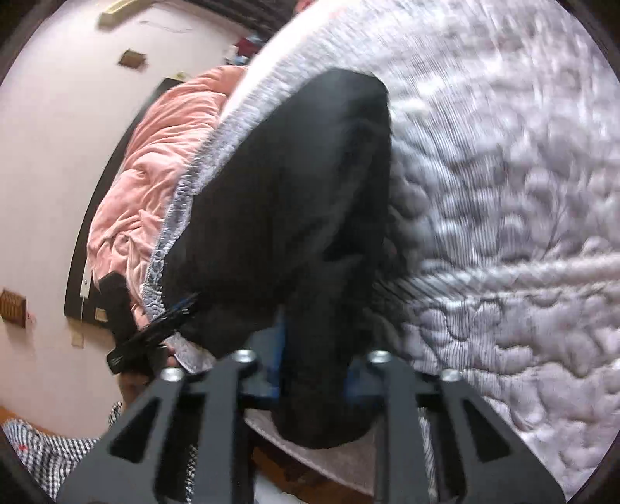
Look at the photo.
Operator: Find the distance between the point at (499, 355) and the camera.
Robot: 8.2 centimeters.
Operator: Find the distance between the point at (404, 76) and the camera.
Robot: 15.2 centimeters.
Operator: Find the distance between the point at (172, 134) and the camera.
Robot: 86.1 centimeters.
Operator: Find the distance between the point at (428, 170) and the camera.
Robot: 12.4 centimeters.
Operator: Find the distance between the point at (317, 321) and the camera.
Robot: 9.0 centimeters.
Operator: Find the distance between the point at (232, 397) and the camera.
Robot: 5.8 centimeters.
